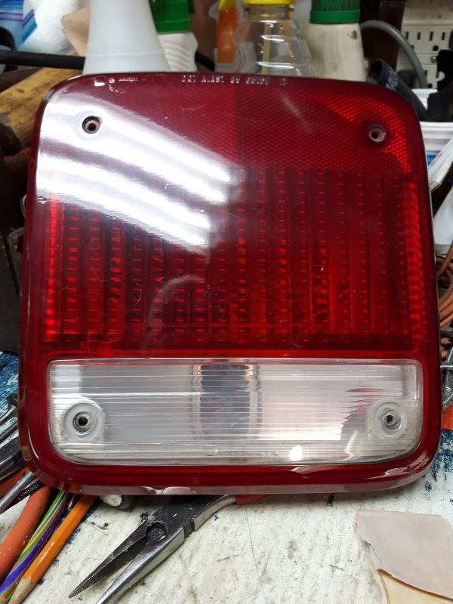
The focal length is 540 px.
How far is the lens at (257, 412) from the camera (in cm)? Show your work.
Edge pixels: (48, 412), (421, 412)
Actual size ≈ 20.7 cm
Size in the image = 421 - 48 = 373 px
Distance = focal length * actual size / size in the image = 540 * 20.7 / 373 = 30.0 cm
